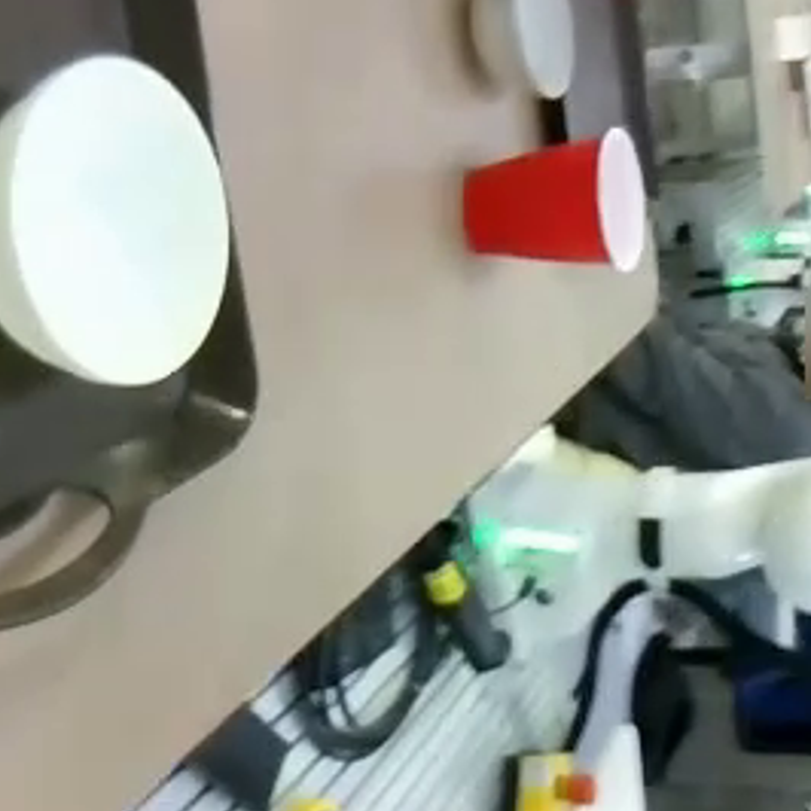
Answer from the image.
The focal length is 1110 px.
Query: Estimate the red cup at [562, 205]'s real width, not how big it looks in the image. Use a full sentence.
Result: A gripper closing on the red cup at [562, 205] needs an opening of about 7.6 cm.
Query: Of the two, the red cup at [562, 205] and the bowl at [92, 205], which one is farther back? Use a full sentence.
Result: Out of the red cup at [562, 205] and the bowl at [92, 205], the one further from the camera is the red cup.
